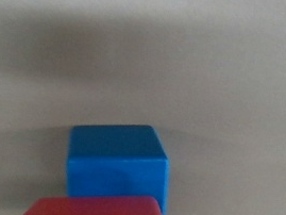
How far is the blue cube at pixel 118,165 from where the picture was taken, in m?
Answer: 0.196m
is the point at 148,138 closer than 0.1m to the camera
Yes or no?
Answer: No
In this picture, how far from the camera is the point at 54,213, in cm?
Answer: 14.3cm
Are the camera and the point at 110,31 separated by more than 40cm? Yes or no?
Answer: No
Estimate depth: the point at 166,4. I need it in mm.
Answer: 225mm
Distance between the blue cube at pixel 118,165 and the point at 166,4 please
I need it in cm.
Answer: 9.0cm
